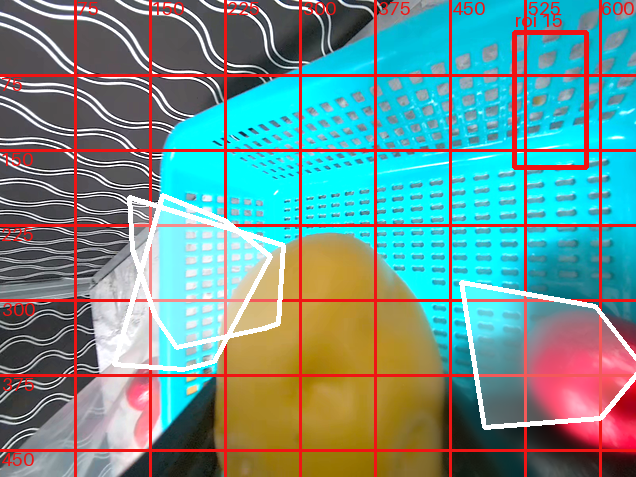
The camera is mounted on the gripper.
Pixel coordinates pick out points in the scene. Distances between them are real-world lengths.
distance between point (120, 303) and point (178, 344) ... 38.5 cm
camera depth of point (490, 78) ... 12.4 cm
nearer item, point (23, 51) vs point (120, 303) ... point (23, 51)
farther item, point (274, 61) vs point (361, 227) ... point (274, 61)
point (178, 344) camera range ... 23.5 cm
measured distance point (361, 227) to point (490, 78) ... 13.9 cm
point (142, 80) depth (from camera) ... 26.1 cm
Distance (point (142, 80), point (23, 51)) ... 7.7 cm
